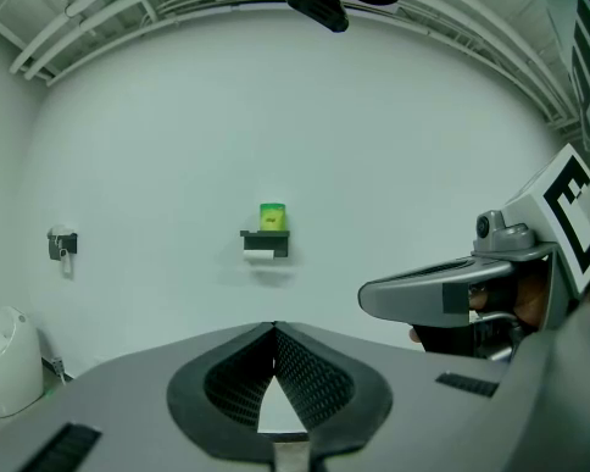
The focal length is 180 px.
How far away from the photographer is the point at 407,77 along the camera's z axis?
0.741m

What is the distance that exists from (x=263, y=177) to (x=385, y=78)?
2.739 feet

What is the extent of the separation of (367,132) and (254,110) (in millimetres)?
496

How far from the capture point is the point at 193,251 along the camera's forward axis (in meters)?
0.648

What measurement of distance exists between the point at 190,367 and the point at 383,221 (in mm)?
778

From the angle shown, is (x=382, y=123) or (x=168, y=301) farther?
(x=382, y=123)

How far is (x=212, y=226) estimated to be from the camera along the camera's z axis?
65.6 cm

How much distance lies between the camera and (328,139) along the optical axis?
0.699 meters

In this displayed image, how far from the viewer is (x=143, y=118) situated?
61.8cm

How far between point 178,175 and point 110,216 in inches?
16.03

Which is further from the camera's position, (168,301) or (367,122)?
(367,122)

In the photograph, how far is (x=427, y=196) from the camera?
736 millimetres

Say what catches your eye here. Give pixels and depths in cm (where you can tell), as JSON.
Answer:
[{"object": "small fitting", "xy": [63, 242]}, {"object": "black wall holder", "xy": [265, 242], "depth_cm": 67.6}, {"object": "green can", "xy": [272, 217], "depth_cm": 59.4}]

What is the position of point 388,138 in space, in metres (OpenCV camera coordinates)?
(0.421, -0.426, 0.722)

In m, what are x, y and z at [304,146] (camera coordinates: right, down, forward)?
(0.041, -0.354, 0.690)

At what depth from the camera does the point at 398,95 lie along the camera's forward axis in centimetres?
73.2

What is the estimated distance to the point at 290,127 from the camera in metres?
0.686
